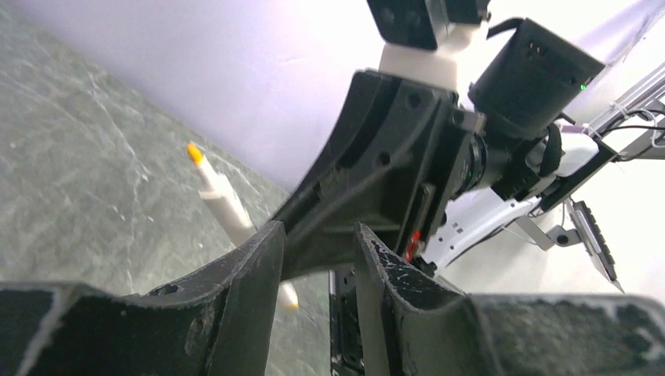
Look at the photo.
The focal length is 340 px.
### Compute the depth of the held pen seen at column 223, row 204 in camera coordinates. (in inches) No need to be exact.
5 in.

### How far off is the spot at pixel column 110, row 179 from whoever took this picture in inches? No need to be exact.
16 in.

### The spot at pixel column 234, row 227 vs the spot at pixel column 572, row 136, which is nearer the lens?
The spot at pixel column 234, row 227.

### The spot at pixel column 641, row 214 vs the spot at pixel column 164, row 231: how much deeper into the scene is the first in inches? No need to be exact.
25 in.

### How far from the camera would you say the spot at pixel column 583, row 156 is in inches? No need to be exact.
16 in.

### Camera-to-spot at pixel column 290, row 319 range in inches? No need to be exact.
17 in.

